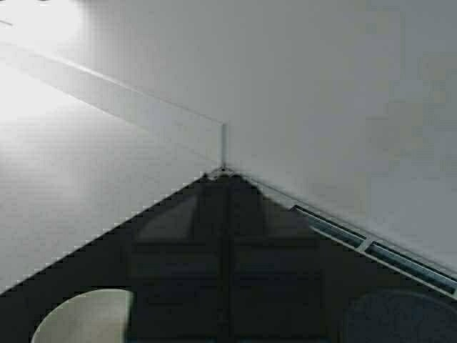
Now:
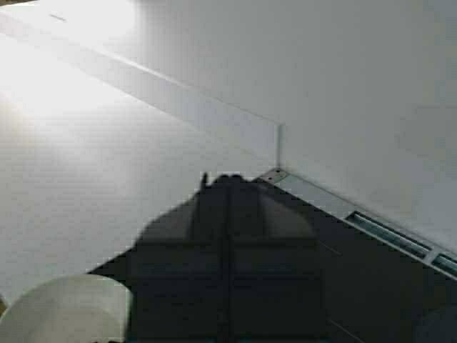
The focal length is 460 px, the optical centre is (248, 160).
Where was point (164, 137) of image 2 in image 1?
[113, 140]
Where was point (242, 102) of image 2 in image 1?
[187, 103]
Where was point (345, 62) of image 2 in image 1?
[278, 62]
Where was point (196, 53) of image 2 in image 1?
[141, 57]
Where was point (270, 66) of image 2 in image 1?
[211, 68]
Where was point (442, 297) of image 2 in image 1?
[373, 282]
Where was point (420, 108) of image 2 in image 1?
[348, 104]
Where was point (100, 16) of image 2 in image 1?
[46, 22]
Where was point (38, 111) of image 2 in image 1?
out of view
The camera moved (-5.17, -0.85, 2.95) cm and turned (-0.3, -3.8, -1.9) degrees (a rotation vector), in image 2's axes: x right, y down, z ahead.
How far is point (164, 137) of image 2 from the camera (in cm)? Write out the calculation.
Match in image 1: (113, 140)
Lens distortion: small
With the camera's turn undone = (113, 140) rotated by (0.3, 3.8, 1.9) degrees = (146, 134)
Disparity in x = 146 - 164 = -18 px
Pixels from centre = 146 - 248 = -102 px
Depth = (focal length * move right - pixels from centre * move ahead) / disparity = (460 * (-5.17) - (-102) * 2.95) / (-18) = (-2378.2 - (-300.9)) / (-18) = -2077.3 / (-18) = 115.4 cm
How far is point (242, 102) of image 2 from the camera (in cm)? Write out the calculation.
Match in image 1: (187, 103)
Lens distortion: small
With the camera's turn undone = (187, 103) rotated by (0.3, 3.8, 1.9) degrees = (220, 99)
Disparity in x = 220 - 242 = -22 px
Pixels from centre = 220 - 248 = -28 px
Depth = (focal length * move right - pixels from centre * move ahead) / disparity = (460 * (-5.17) - (-28) * 2.95) / (-22) = (-2378.2 - (-82.6)) / (-22) = -2295.6 / (-22) = 104.3 cm
